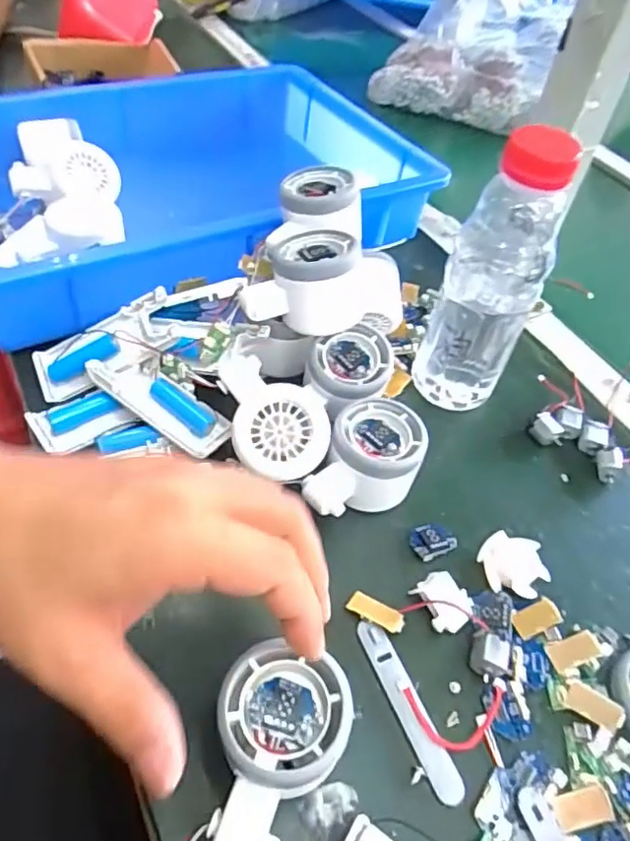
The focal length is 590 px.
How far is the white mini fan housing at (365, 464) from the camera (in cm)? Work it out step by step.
Endpoints: (395, 400), (334, 517)
Real size ≈ 8.4 cm
Size in the image = √((395 − 334)² + (517 − 400)²) = 132 px
Distance = focal length × real size ÷ size in the image = 590 × 8.4 ÷ 132 = 37.5 cm
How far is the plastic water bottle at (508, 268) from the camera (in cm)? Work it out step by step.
Endpoints: (557, 128), (438, 407)
Real size ≈ 20.6 cm
Size in the image = √((557 − 438)² + (407 − 128)²) = 303 px
Distance = focal length × real size ÷ size in the image = 590 × 20.6 ÷ 303 = 40.1 cm
